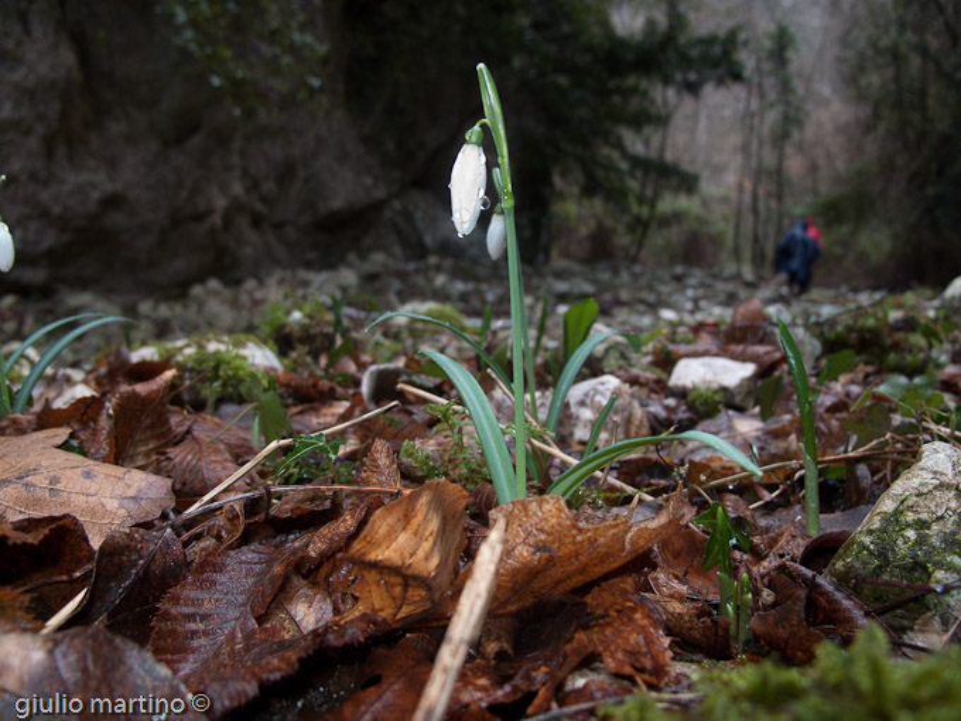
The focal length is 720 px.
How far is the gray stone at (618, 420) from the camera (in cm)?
27.6
